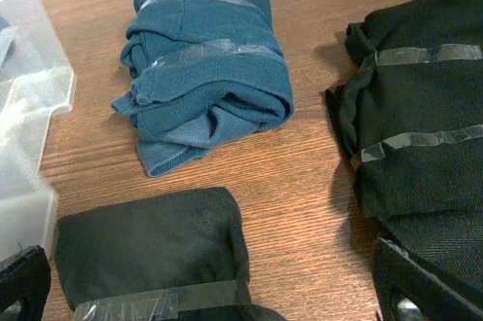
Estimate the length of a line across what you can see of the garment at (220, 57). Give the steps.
True size ≈ 12.6 cm
Edges: (134, 81), (278, 42)
Apparent size = √((278 - 134)² + (81 - 42)²) = 149 px
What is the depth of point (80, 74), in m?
0.361
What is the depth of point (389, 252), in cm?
8.1
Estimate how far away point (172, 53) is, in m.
0.257
